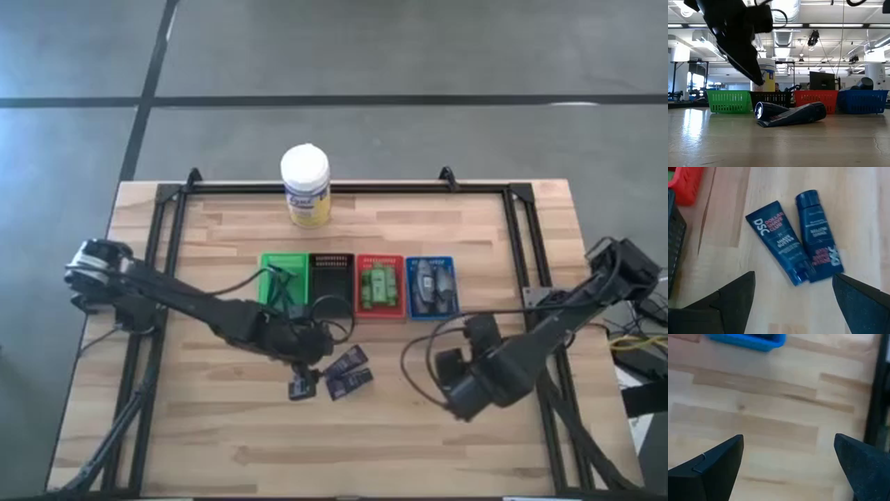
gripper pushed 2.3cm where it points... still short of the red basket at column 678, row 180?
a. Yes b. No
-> a. Yes
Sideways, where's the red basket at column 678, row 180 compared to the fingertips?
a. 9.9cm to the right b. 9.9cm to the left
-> b. 9.9cm to the left
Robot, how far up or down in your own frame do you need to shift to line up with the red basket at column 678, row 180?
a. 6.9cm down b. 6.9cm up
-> b. 6.9cm up
